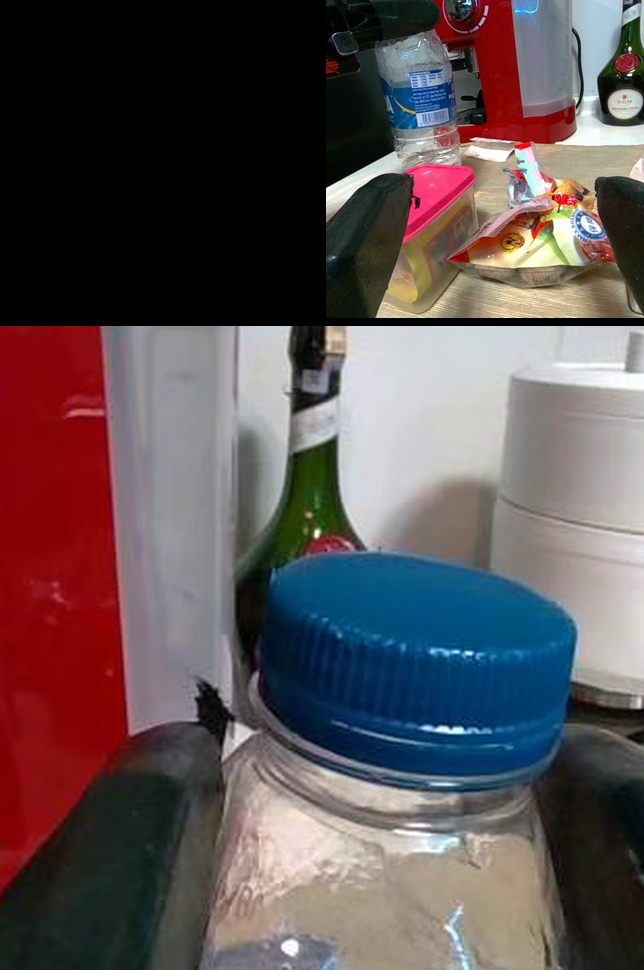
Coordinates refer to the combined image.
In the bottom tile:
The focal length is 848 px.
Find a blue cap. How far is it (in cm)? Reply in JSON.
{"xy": [413, 666], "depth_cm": 7.0}
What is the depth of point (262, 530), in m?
0.534
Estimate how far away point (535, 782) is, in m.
0.088
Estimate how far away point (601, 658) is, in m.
0.452
